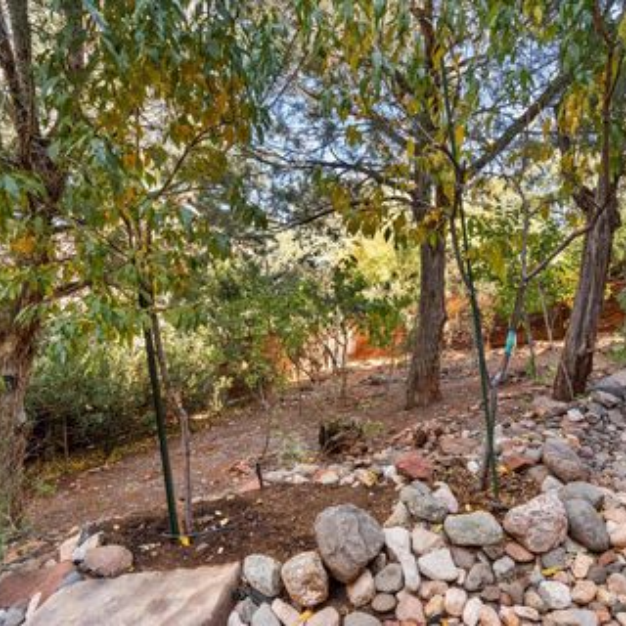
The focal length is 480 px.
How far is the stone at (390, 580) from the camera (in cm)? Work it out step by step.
Endpoints: (389, 563), (389, 593)
Actual size ≈ 9.9 cm
Size in the image = 593 - 563 = 30 px
Distance = focal length * actual size / size in the image = 480 * 9.9 / 30 = 158.4 cm
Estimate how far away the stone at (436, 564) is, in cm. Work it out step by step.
Endpoints: (419, 569), (459, 569)
Actual size ≈ 13.5 cm
Size in the image = 459 - 419 = 40 px
Distance = focal length * actual size / size in the image = 480 * 13.5 / 40 = 162.0 cm
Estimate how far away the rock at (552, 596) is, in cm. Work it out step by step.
Endpoints: (537, 592), (571, 592)
Actual size ≈ 10.5 cm
Size in the image = 571 - 537 = 34 px
Distance = focal length * actual size / size in the image = 480 * 10.5 / 34 = 148.2 cm
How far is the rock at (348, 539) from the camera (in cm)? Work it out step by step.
Endpoints: (319, 512), (370, 563)
Actual size ≈ 23.8 cm
Size in the image = sqrt((370 - 319)^2 + (563 - 512)^2) = 72 px
Distance = focal length * actual size / size in the image = 480 * 23.8 / 72 = 158.7 cm
